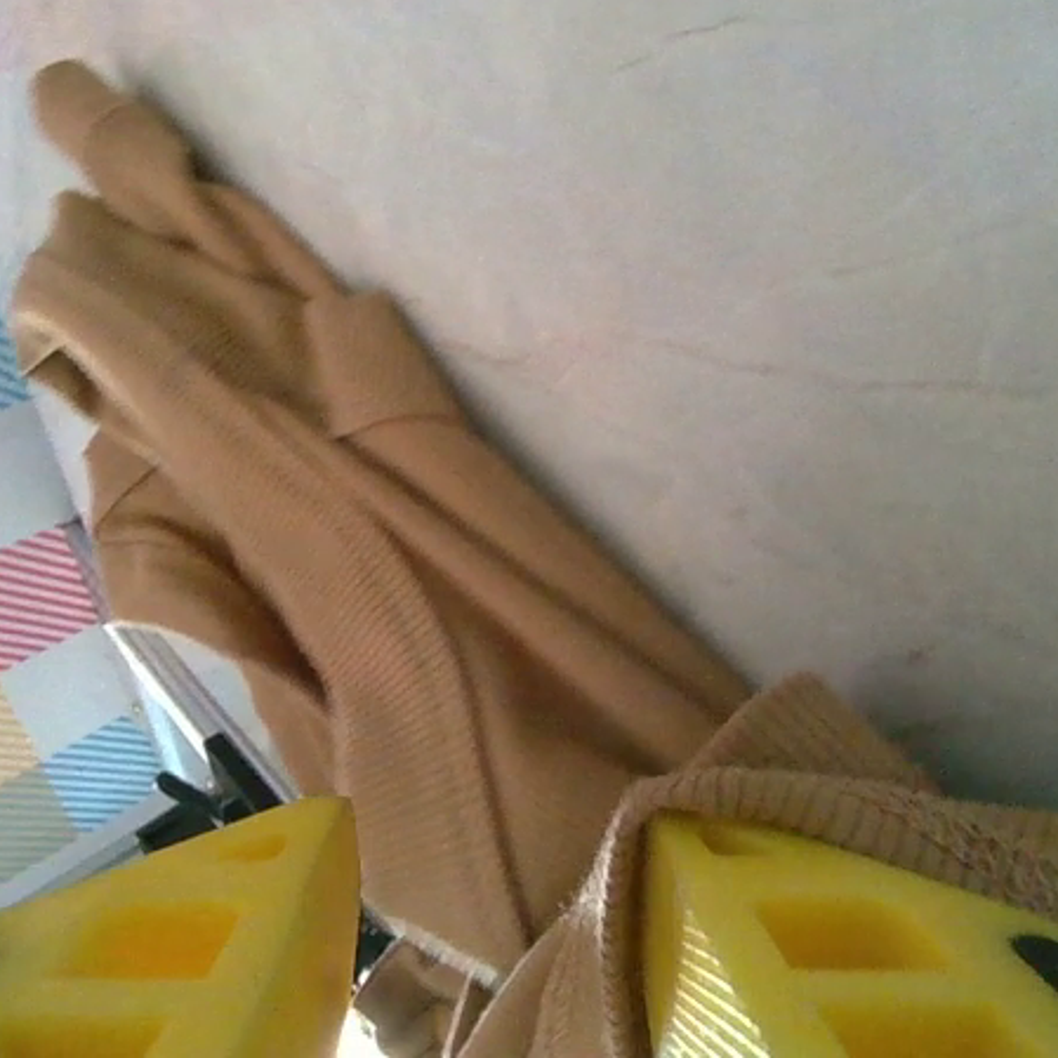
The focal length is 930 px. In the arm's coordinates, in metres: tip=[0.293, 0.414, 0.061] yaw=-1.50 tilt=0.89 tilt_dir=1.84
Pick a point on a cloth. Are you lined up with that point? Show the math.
Cloth: at (458, 668)
Spot straight below the gripper: (777, 632)
Error right in the image ~ -0.035 m
Error up in the image ~ -0.018 m
Image right, in the arm's axes = (cos(yaw), sin(yaw)) = (cos(-1.50), sin(-1.50)) = (0.071, -0.997)
Image up, in the arm's axes = (-sin(yaw), cos(yaw)) = (0.997, 0.071)
Move = error right * image right + error up * image up = -0.035 * (0.071, -0.997) + (-0.018) * (0.997, 0.071) = (-0.020, 0.034) m
Goal = tip + move = (0.293, 0.414) + (-0.020, 0.034) = (0.273, 0.448) m
Distance to move = sqrt((-0.020)**2 + 0.034**2) = 0.039 m
Lined up (within 0.02 m)? 0.039 >= 0.02, so no
